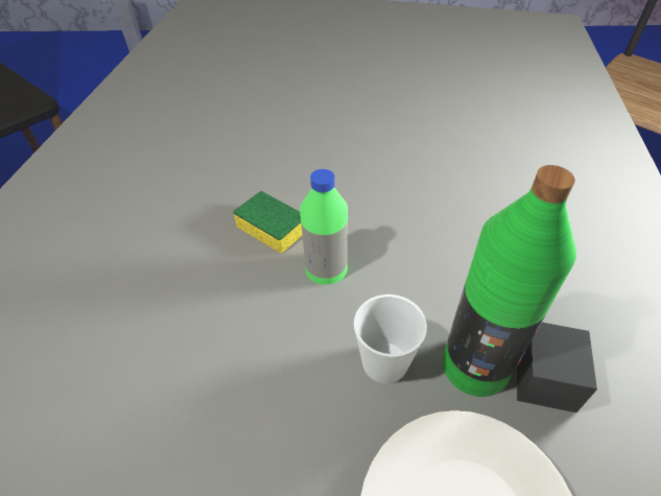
Depth of the cup @ (388, 335) from the viewer? Roughly is fine. -> ~61 cm
What is the true 3D distance from the bottle @ (324, 230) to the cup @ (388, 335)? Roughly is fine. -> ~16 cm
What's the depth to the bottle @ (324, 230)? Roughly is fine. -> ~61 cm
Tell me the distance from the camera to the sponge @ (269, 221). Roughly is fine. -> ~73 cm
Is the surface at (275, 57) or the surface at (499, 338) the nearer one? -> the surface at (499, 338)
